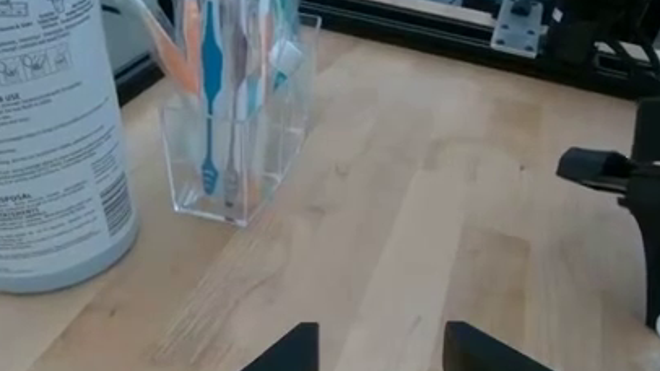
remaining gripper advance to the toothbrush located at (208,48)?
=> 21.7 centimetres
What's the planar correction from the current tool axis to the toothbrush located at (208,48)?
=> left 7.9 centimetres / up 6.0 centimetres
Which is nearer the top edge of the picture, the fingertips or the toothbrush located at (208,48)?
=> the toothbrush located at (208,48)
